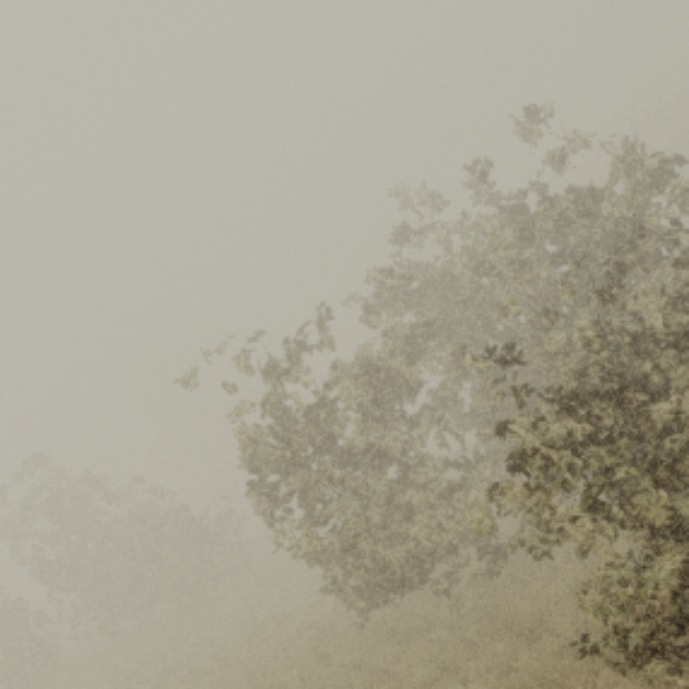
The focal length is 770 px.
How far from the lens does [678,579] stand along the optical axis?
654cm

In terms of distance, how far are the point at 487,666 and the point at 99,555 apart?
20.8 metres

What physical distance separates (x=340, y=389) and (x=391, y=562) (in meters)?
2.82

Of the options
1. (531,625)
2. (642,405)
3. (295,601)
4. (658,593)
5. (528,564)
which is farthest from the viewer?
(295,601)

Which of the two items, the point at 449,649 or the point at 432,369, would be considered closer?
the point at 449,649

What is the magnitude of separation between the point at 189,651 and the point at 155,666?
97 cm

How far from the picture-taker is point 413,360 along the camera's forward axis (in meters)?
13.3

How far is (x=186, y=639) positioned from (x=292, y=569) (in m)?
6.00

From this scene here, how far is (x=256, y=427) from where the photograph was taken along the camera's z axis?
40.1 feet

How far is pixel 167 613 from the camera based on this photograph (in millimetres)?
30035

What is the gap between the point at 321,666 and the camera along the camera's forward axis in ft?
44.7

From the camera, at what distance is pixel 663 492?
19.3 ft

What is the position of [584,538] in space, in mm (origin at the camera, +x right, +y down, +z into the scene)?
(1942, 1560, 5945)

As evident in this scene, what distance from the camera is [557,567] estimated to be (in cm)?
1366

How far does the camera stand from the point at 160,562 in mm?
27127

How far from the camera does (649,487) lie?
19.6 ft

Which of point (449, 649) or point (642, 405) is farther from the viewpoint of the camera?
point (449, 649)

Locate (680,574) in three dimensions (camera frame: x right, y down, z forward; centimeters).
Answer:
(291, 199, 627)

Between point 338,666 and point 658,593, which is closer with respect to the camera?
point 658,593

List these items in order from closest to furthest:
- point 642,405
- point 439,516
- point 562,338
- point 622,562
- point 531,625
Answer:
point 622,562
point 642,405
point 562,338
point 531,625
point 439,516

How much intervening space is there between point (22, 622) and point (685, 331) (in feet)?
82.1

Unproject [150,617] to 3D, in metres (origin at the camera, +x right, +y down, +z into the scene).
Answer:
(-7.37, 10.82, 31.51)

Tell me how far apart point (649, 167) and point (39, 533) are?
2479cm
